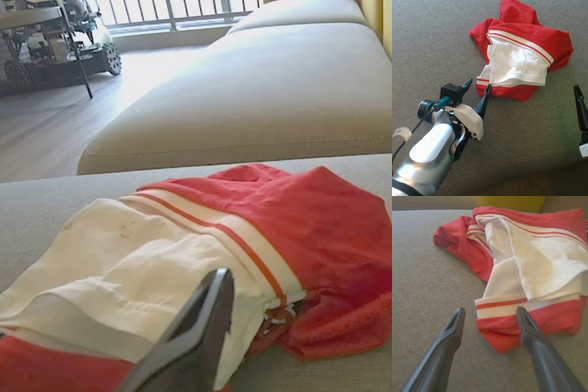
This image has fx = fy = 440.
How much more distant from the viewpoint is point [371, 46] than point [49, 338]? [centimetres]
89.0 cm more distance.

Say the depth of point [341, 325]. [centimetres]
I'd estimate 19.5 cm.

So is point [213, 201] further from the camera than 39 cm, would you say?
nope

